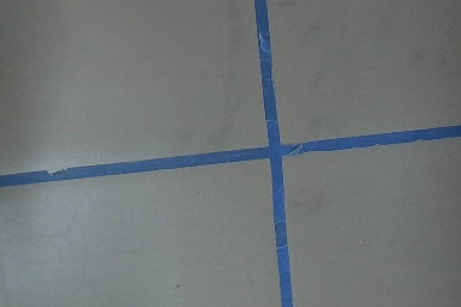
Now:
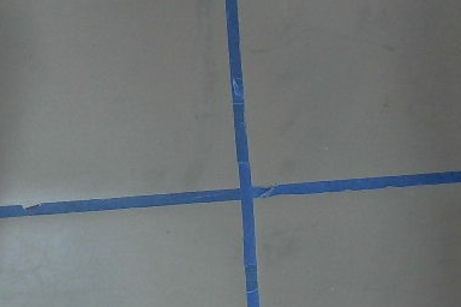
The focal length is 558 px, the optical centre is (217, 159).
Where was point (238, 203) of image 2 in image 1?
[267, 161]
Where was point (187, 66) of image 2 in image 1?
[211, 21]
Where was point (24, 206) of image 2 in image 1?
[50, 172]
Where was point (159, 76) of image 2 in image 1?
[182, 33]
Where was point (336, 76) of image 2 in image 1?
[366, 27]
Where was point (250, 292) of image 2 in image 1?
[279, 248]
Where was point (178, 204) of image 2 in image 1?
[206, 164]
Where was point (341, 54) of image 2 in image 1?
[371, 4]
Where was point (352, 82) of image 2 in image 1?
[382, 33]
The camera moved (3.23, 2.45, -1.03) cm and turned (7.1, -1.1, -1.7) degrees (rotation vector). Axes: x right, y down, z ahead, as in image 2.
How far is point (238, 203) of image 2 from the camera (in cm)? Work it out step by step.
Match in image 1: (267, 161)
Lens distortion: small
Corrected for the turn = (267, 161) rotated by (-7.1, 1.1, 1.7) degrees = (277, 232)
Disparity in x = 277 - 238 = 39 px
Pixels from centre = 277 - 217 = 60 px
Depth = (focal length · move right - pixels from centre · move ahead) / disparity = (558 · 3.23 - 60 · (-1.03)) / 39 = (1802.34 - (-61.8)) / 39 = 1864.14 / 39 = 47.8 cm
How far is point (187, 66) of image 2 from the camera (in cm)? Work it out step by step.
Match in image 1: (211, 21)
Lens distortion: small
Corrected for the turn = (211, 21) rotated by (-7.1, 1.1, 1.7) degrees = (225, 93)
Disparity in x = 225 - 187 = 38 px
Pixels from centre = 225 - 217 = 8 px
Depth = (focal length · move right - pixels from centre · move ahead) / disparity = (558 · 3.23 - 8 · (-1.03)) / 38 = (1802.34 - (-8.24)) / 38 = 1810.58 / 38 = 47.6 cm
